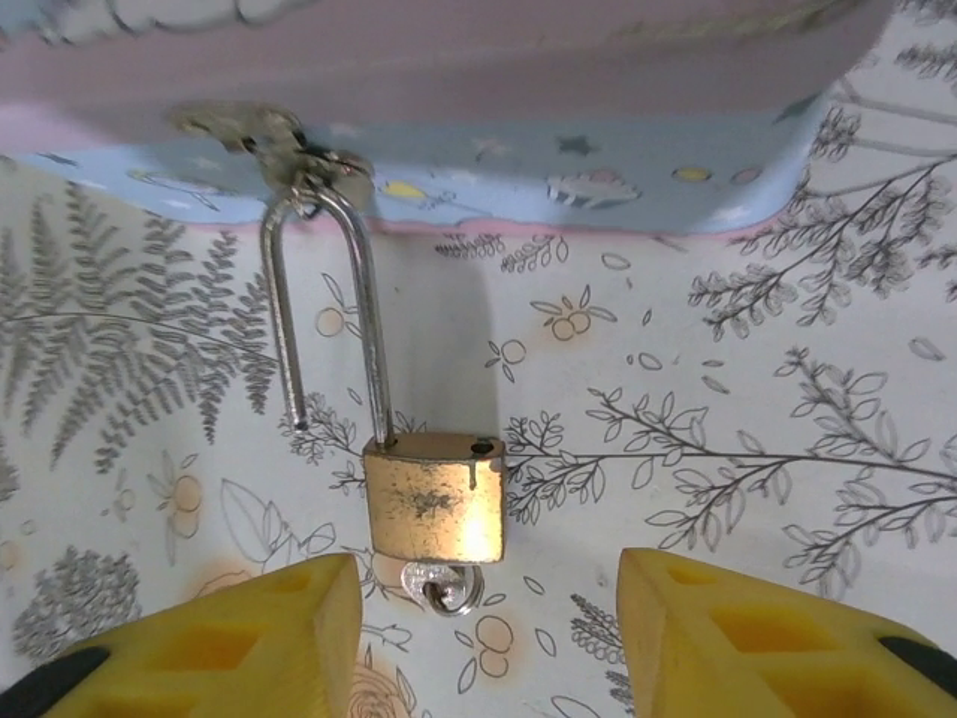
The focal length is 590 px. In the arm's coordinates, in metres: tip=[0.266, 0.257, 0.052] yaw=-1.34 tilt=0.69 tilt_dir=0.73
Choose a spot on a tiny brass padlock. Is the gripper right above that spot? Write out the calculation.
Tiny brass padlock: pixel (434, 485)
Going straight down, the gripper lands at: (552, 543)
Gap right in the image ≈ -0.019 m
Gap up in the image ≈ 0.014 m
Image right, in the arm's axes = (cos(yaw), sin(yaw)) = (cos(-1.34), sin(-1.34)) = (0.229, -0.973)
Image up, in the arm's axes = (-sin(yaw), cos(yaw)) = (0.973, 0.229)
Move = gap right * image right + gap up * image up = -0.019 * (0.229, -0.973) + 0.014 * (0.973, 0.229) = (0.009, 0.022) m
New position = tip + move = (0.266, 0.257) + (0.009, 0.022) = (0.275, 0.279) m
Distance to move = sqrt(0.009^2 + 0.022^2) = 0.024 m
Lined up (within 0.02 m)? 0.024 >= 0.02, so no
